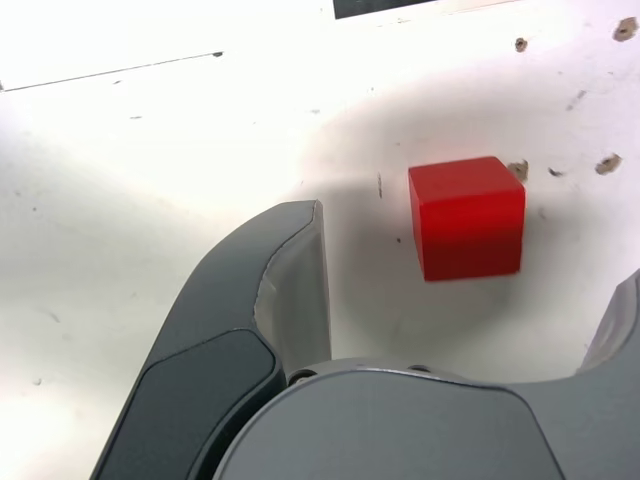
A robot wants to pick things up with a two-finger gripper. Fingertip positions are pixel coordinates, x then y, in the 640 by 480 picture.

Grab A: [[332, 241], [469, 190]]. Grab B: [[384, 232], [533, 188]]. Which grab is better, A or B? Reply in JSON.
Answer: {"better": "B", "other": "finger_hits_object"}

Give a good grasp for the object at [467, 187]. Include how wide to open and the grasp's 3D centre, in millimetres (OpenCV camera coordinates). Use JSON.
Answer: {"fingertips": [[388, 216], [526, 199]], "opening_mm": 63, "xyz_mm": [66, -15, 184]}

